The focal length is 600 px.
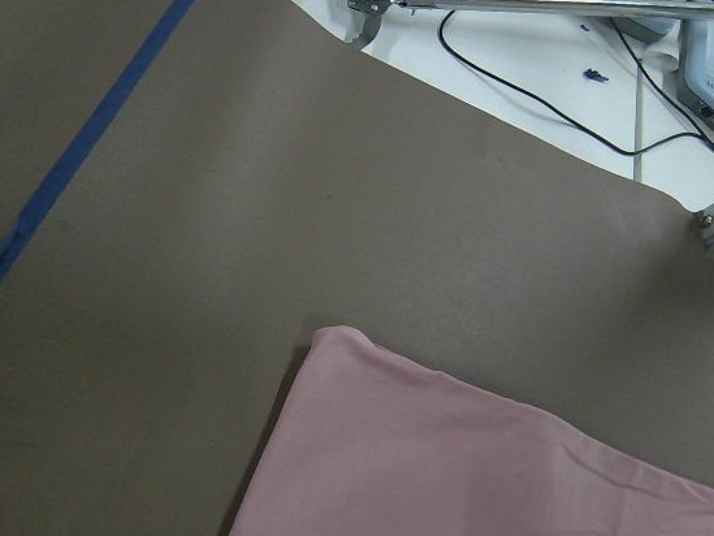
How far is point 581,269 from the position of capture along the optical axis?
0.368 m

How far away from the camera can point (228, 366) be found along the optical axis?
269 millimetres

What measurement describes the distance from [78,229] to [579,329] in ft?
0.883

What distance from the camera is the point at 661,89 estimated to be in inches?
26.54

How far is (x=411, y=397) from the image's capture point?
293 mm

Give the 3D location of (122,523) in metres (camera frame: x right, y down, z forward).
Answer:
(-0.089, 0.097, 0.230)

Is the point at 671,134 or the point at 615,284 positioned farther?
the point at 671,134

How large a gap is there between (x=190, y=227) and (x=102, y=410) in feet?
0.307

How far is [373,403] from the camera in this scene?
0.285 m

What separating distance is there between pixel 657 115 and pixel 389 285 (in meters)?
0.487

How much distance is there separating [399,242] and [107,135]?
0.524ft

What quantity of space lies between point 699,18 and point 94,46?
64.5cm

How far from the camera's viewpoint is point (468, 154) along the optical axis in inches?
14.89

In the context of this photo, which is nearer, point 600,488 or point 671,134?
point 600,488

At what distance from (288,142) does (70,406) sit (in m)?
0.173

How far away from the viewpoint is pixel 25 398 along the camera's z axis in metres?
0.236

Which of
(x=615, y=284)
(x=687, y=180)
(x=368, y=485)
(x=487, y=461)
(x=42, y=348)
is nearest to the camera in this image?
(x=42, y=348)

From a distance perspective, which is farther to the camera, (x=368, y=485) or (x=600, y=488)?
(x=600, y=488)

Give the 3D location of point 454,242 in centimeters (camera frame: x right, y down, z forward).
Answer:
(5.5, -1.4, 34.4)

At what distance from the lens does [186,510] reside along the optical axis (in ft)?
0.785

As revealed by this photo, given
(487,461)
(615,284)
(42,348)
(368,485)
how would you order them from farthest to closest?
1. (615,284)
2. (487,461)
3. (368,485)
4. (42,348)

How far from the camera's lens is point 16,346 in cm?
24.3

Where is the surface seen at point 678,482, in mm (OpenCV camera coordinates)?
(171, 114, 325)
